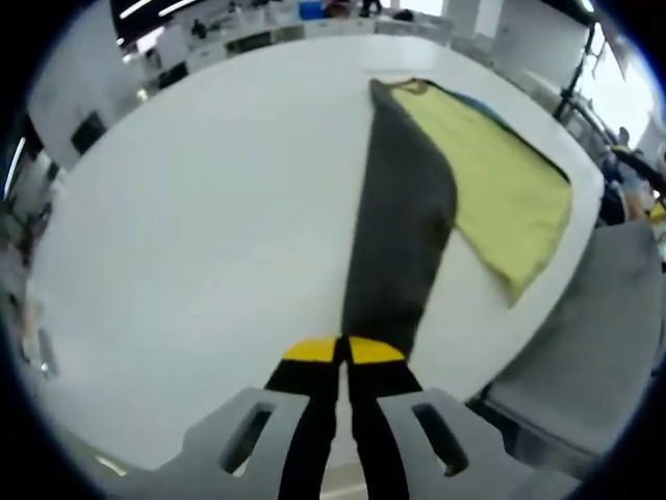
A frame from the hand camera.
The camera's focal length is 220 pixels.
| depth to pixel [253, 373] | 150 millimetres. |
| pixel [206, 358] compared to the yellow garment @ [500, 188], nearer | Pixel [206, 358]. |
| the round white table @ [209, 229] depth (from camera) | 213 millimetres. |
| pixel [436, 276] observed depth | 187 millimetres. |
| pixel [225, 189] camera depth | 239 millimetres. |
